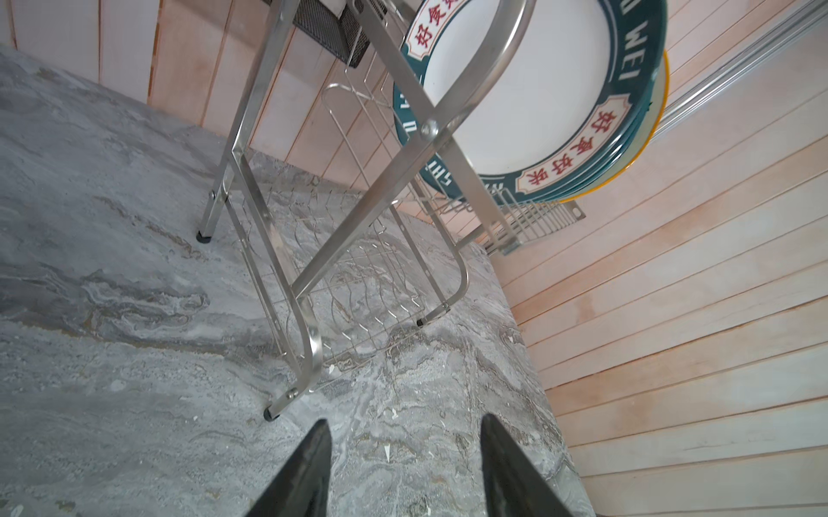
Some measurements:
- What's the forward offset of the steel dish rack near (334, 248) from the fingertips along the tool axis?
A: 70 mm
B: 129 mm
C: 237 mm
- B
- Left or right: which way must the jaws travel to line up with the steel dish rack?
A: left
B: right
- A
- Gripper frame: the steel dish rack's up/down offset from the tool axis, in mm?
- 3 mm up
